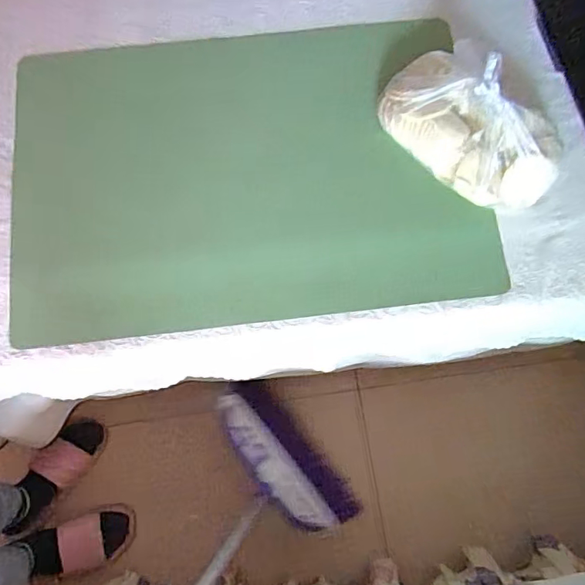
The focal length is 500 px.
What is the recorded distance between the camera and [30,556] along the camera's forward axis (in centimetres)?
89.1

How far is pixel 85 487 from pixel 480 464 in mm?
757

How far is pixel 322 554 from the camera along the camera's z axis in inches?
36.47

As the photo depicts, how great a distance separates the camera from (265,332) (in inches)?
23.43

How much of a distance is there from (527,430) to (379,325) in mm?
541

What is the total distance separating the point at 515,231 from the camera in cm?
61.6

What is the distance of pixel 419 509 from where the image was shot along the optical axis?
3.143ft

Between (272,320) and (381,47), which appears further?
(381,47)

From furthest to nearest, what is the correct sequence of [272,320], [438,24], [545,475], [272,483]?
[545,475], [272,483], [438,24], [272,320]

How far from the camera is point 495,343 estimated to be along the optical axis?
70.1 cm

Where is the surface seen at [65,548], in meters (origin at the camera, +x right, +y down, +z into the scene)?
(-0.412, 0.465, 0.911)

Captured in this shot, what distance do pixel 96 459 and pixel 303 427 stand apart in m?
0.407

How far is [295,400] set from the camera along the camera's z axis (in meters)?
1.021

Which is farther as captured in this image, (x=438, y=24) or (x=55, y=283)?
(x=438, y=24)

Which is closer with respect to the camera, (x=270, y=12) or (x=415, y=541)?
(x=270, y=12)

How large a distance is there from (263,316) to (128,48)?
0.424 metres

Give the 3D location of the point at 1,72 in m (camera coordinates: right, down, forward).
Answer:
(-0.400, -0.303, 0.688)

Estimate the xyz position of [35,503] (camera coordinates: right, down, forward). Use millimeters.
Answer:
(-471, 387, 918)

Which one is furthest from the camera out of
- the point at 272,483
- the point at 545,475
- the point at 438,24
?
the point at 545,475

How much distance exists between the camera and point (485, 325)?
2.081 feet

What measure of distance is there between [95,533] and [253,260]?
26.02 inches

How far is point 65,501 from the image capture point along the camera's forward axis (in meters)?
0.933

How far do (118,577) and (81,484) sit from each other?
7.10 inches
